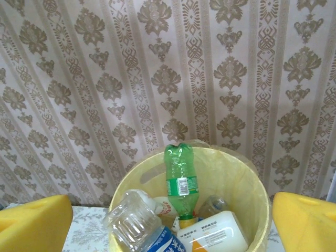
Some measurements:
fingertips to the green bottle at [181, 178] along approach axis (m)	0.236
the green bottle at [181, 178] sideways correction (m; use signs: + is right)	0.023
